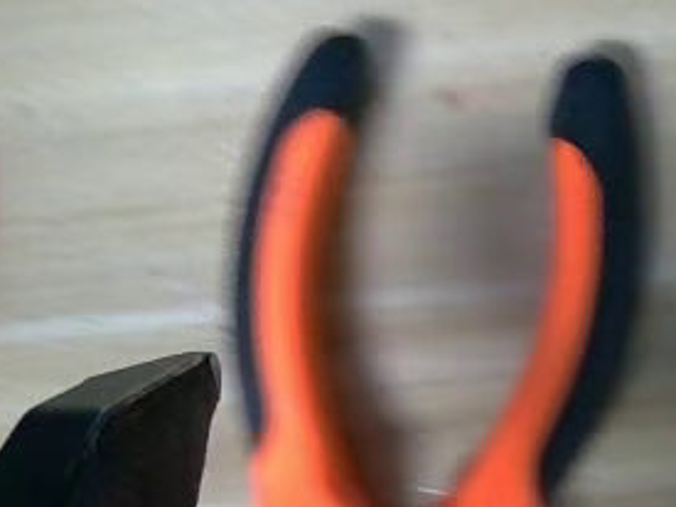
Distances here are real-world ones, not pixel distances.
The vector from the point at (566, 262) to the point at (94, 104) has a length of 0.089m.
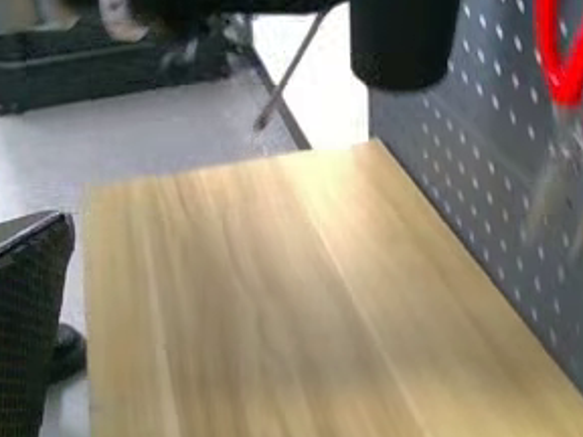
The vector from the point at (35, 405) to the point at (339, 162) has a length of 0.663m.
